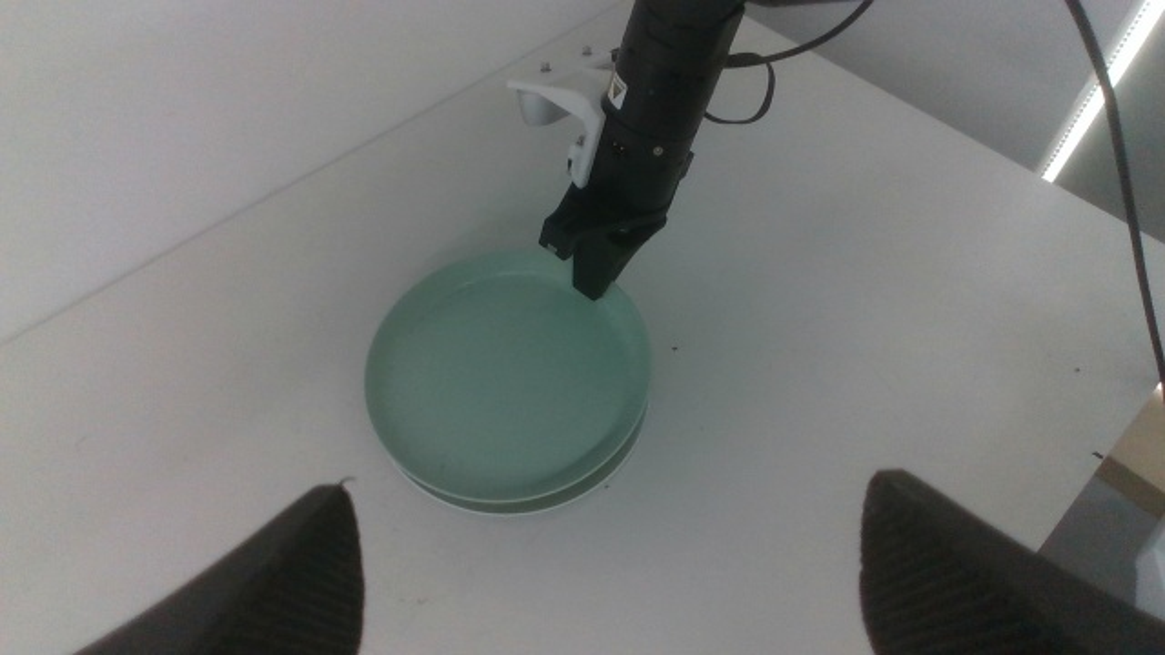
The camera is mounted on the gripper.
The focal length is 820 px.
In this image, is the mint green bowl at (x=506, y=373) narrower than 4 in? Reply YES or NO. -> NO
